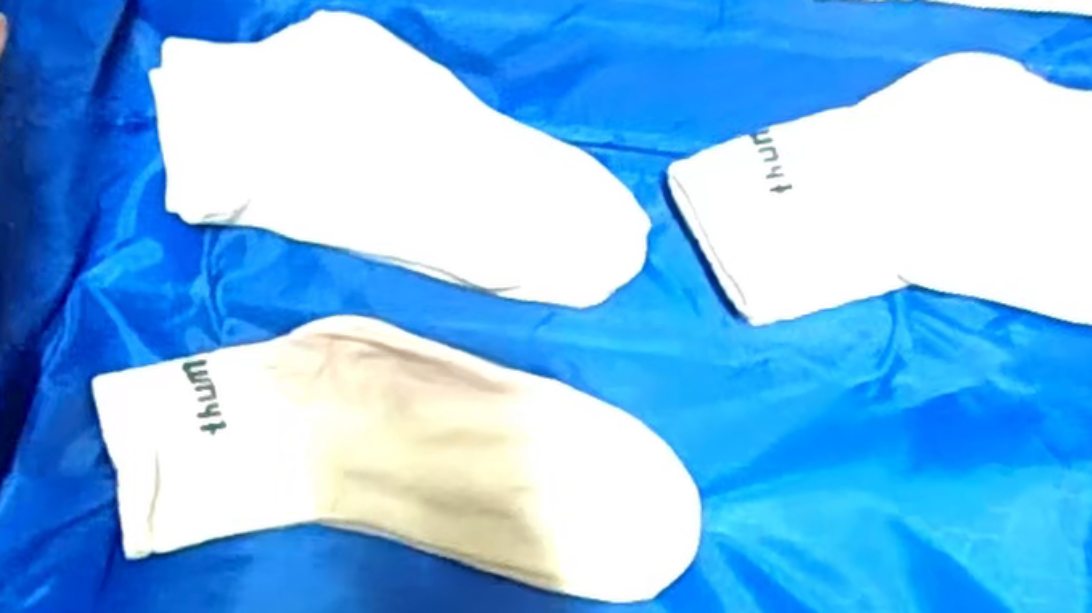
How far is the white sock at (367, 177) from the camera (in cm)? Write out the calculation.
Endpoints: (151, 92), (642, 208)
Real size ≈ 21.9 cm
Apparent size = √((642 − 151)² + (208 − 92)²) = 505 px
Focal length ≈ 1080 px
Depth = focal length × real size / apparent size = 1080 × 21.9 / 505 = 46.8 cm
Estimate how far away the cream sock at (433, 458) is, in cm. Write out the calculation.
Endpoints: (100, 423), (694, 481)
Real size ≈ 24.7 cm
Apparent size = √((694 − 100)² + (481 − 423)²) = 597 px
Depth = focal length × real size / apparent size = 1080 × 24.7 / 597 = 44.7 cm
